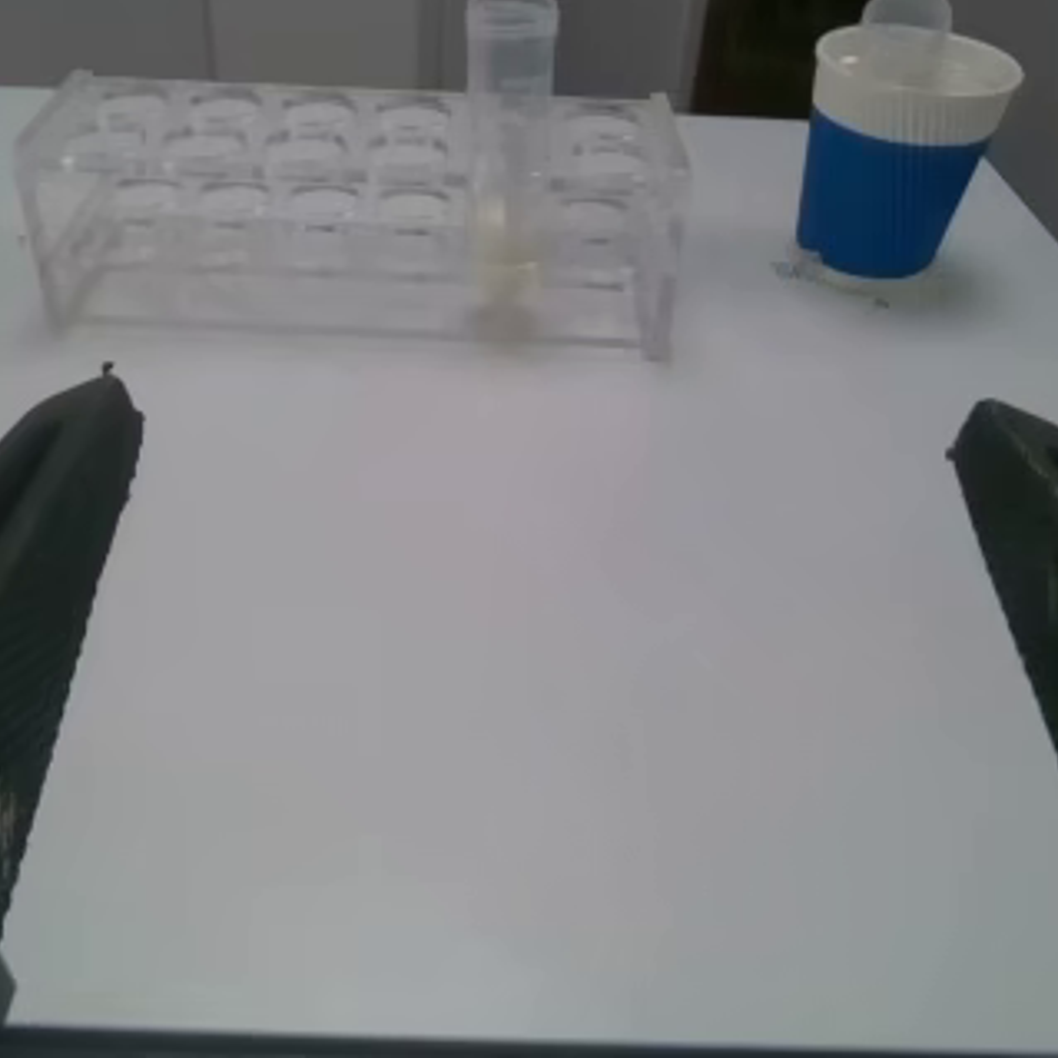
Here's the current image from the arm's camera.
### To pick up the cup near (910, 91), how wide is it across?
6.8 cm

